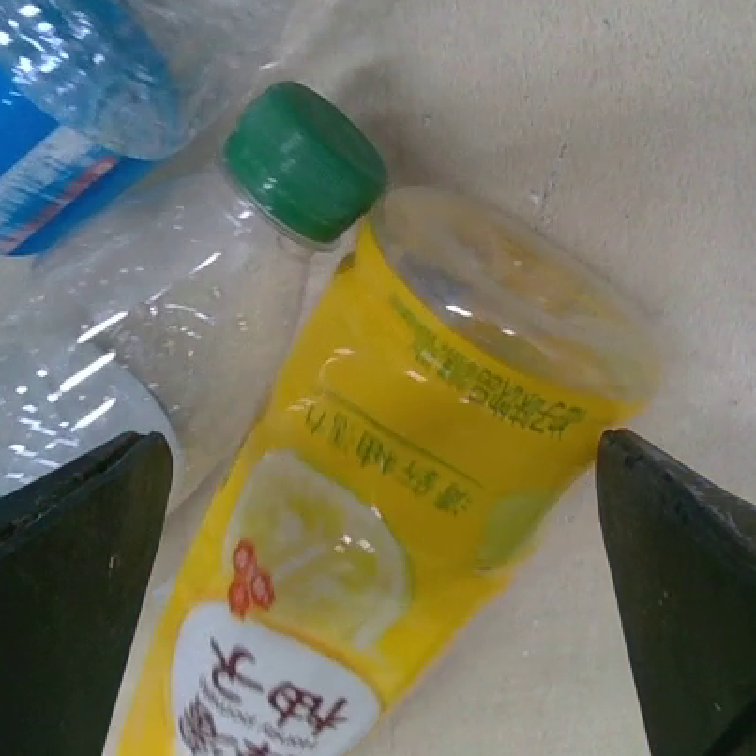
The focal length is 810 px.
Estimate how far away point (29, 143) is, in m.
0.152
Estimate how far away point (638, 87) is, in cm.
18.3
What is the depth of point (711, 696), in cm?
9.3
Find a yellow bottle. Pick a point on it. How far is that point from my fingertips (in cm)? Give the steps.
Where the fingertips would meet: pixel (380, 445), depth ~ 14.8 cm
Yellow bottle: pixel (471, 361), depth ~ 13.7 cm
Ahead = object depth - fingertip depth = 13.7 - 14.8 = -1.1 cm
Right of the fingertips ~ 1.6 cm
Down from the fingertips ~ -1.6 cm
Distance = sqrt(ahead**2 + right**2 + down**2) = sqrt((-1.1)**2 + 1.6**2 + (-1.6)**2) = 2.5 cm
